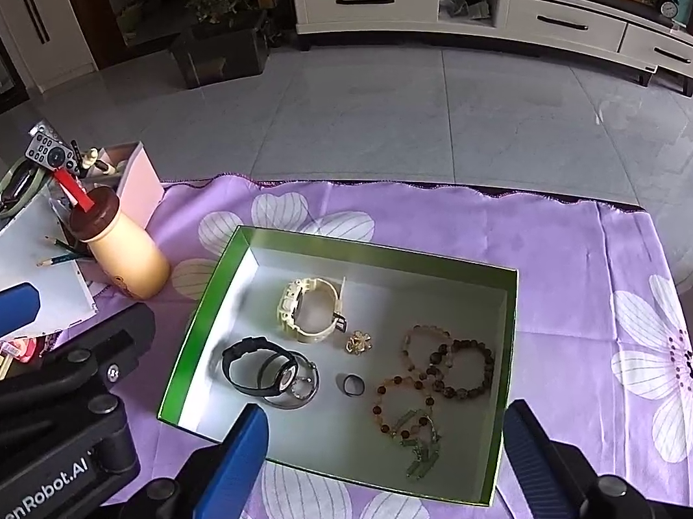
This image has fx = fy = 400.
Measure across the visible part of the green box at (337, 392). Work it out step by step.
True size ≈ 21.4 cm
Endpoints: (322, 474), (365, 244)
Apparent size = √((365 − 322)² + (474 − 244)²) = 234 px
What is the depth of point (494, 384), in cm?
35.5
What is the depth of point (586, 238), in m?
0.452
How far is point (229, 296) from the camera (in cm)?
38.4
